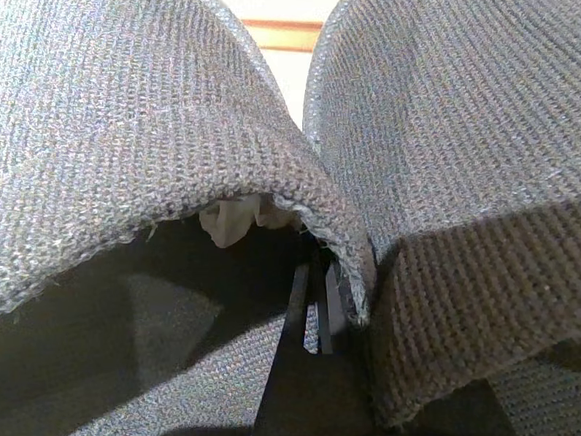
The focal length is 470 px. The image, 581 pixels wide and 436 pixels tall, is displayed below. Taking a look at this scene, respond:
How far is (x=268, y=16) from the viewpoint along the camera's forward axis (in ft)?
2.110

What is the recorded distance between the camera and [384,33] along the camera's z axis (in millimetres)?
119

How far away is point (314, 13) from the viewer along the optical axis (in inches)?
25.18

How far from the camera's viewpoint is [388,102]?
10.8 cm

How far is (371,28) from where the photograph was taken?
0.405ft
